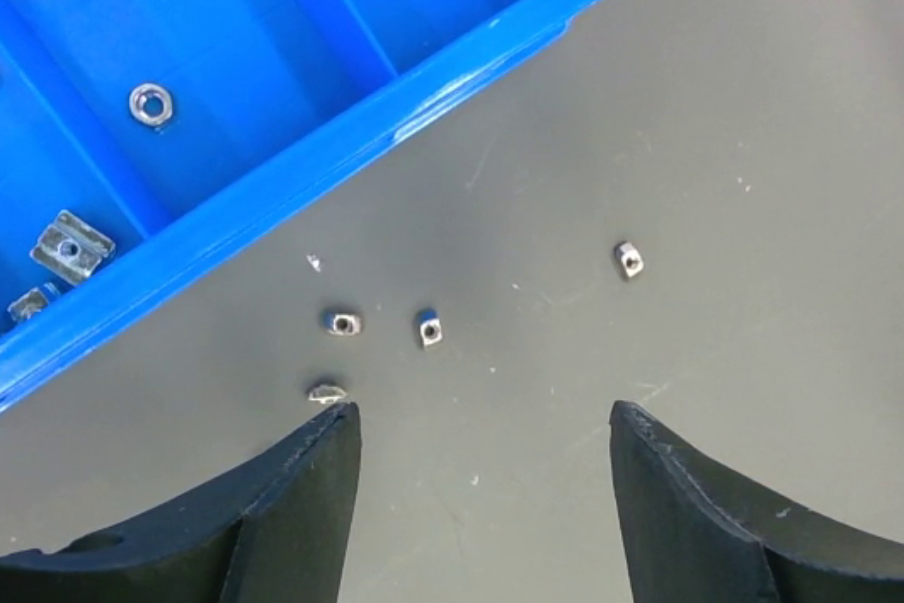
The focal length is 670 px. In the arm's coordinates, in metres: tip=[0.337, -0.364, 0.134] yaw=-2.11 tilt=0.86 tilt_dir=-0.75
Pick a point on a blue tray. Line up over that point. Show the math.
Blue tray: pixel (305, 43)
Spot straight below the gripper: (418, 372)
Error right in the image ≈ -0.040 m
Error up in the image ≈ 0.120 m
Image right, in the arm's axes = (cos(yaw), sin(yaw)) = (cos(-2.11), sin(-2.11)) = (-0.513, -0.858)
Image up, in the arm's axes = (-sin(yaw), cos(yaw)) = (0.858, -0.513)
Move = error right × image right + error up × image up = -0.040 × (-0.513, -0.858) + 0.120 × (0.858, -0.513) = (0.123, -0.027) m
Goal = tip + move = (0.337, -0.364) + (0.123, -0.027) = (0.460, -0.391) m
Distance to move = √(0.123² + (-0.027)²) = 0.126 m
Lined up before the move (within 0.02 m)? 0.126 ≥ 0.02, so no
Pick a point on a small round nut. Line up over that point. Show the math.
Small round nut: pixel (150, 101)
Spot straight below the gripper: (418, 372)
Error right in the image ≈ -0.093 m
Error up in the image ≈ 0.097 m
Image right, in the arm's axes = (cos(yaw), sin(yaw)) = (cos(-2.11), sin(-2.11)) = (-0.513, -0.858)
Image up, in the arm's axes = (-sin(yaw), cos(yaw)) = (0.858, -0.513)
Move = error right × image right + error up × image up = -0.093 × (-0.513, -0.858) + 0.097 × (0.858, -0.513) = (0.131, 0.030) m
Goal = tip + move = (0.337, -0.364) + (0.131, 0.030) = (0.468, -0.334) m
Distance to move = √(0.131² + 0.030²) = 0.134 m
Lined up before the move (within 0.02 m)? 0.134 ≥ 0.02, so no
